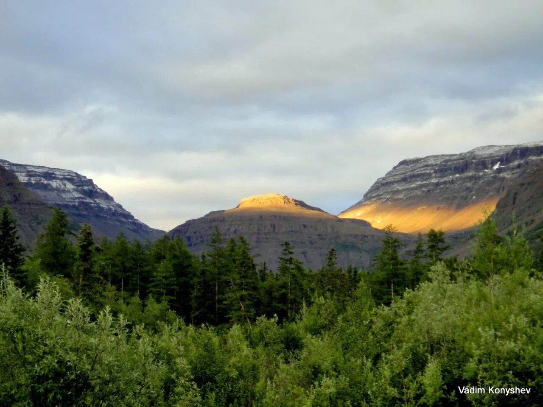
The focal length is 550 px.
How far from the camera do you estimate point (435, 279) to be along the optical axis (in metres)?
52.5

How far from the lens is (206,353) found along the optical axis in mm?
44500

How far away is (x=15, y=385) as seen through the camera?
26.7 metres

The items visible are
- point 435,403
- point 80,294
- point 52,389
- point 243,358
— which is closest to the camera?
point 52,389

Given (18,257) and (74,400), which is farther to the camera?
(18,257)

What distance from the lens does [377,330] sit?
49812 millimetres

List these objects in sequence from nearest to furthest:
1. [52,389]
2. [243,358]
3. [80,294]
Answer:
[52,389] < [243,358] < [80,294]

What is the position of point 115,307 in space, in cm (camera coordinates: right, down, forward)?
(-2088, 1391, 7338)

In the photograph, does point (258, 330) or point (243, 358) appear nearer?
point (243, 358)

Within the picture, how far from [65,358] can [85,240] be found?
40.1 metres

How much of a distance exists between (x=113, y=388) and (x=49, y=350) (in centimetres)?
377

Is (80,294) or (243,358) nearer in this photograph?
(243,358)

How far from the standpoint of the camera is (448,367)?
3788cm

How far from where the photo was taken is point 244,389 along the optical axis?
45.1 metres

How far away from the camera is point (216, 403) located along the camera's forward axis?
42062 mm

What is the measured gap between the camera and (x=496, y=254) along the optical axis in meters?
64.4

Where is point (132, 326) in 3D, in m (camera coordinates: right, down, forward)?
(-18.88, 16.64, 74.44)

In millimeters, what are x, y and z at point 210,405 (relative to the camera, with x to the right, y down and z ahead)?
(-4442, 14679, 39812)

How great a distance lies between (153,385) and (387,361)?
56.4 ft

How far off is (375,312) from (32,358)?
3684cm

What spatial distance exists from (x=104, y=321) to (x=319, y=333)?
49068 millimetres

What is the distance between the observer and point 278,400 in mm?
42000

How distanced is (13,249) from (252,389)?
3643 centimetres
